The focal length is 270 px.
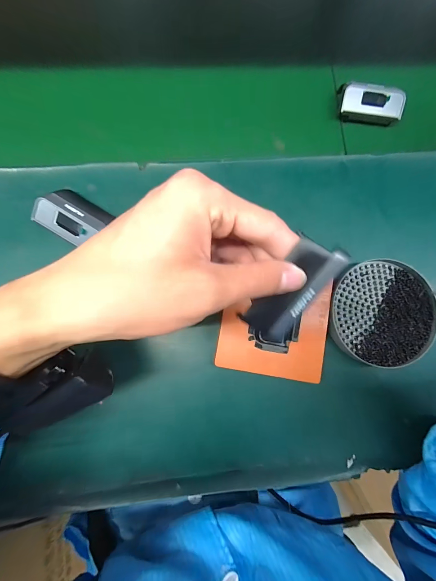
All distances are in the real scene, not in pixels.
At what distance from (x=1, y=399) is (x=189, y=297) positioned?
10.9cm

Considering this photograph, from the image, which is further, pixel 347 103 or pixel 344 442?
pixel 347 103

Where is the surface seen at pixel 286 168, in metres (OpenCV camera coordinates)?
(0.080, -0.142, 0.310)

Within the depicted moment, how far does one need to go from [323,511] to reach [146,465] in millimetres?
291

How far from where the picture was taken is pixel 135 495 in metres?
0.266

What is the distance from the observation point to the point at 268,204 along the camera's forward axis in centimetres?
31.9

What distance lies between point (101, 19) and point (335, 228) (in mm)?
877

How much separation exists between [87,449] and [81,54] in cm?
98.5

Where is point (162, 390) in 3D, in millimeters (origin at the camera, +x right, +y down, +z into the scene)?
(-60, 109, 290)

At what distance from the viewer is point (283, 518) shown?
0.962 feet

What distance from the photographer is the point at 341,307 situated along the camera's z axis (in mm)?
293

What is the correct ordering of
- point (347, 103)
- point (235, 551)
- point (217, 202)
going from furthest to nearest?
point (347, 103), point (235, 551), point (217, 202)

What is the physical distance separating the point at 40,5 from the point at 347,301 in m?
0.974

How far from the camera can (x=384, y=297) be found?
0.294 m

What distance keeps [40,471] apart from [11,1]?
3.167 feet

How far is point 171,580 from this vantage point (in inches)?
9.25

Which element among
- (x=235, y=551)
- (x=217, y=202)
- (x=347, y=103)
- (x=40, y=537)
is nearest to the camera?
(x=217, y=202)

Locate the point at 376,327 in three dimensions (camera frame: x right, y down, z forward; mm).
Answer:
(172, 41, 289)

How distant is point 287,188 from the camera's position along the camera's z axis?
315 mm

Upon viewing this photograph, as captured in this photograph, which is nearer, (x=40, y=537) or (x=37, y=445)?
(x=37, y=445)

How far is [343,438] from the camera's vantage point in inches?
11.20

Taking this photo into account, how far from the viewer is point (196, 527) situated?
29.0 centimetres

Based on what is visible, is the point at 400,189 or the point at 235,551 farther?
the point at 400,189
